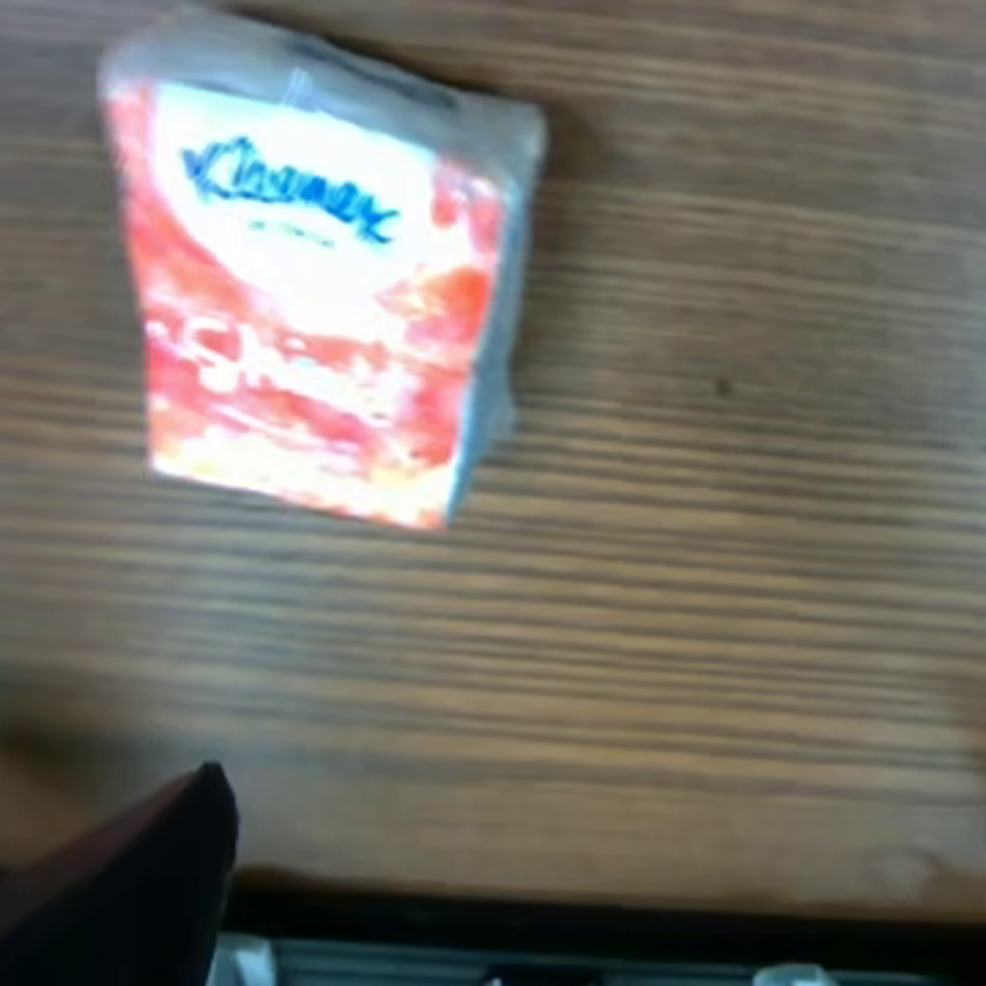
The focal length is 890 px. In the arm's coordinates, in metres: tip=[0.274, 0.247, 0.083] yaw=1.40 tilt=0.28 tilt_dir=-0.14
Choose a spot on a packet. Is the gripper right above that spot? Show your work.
Packet: at (327, 176)
Spot straight below the gripper: (612, 348)
Offset right in the picture ≈ -0.037 m
Offset up in the picture ≈ 0.044 m
Picture right, in the arm's axes = (cos(yaw), sin(yaw)) = (cos(1.40), sin(1.40)) = (0.170, 0.985)
Picture up, in the arm's axes = (-sin(yaw), cos(yaw)) = (-0.985, 0.170)
Move = offset right × picture right + offset up × picture up = -0.037 × (0.170, 0.985) + 0.044 × (-0.985, 0.170) = (-0.050, -0.029) m
Goal = tip + move = (0.274, 0.247) + (-0.050, -0.029) = (0.224, 0.218) m
Length of the move = √((-0.050)² + (-0.029)²) = 0.058 m
Lined up (within 0.02 m)? 0.058 ≥ 0.02, so no
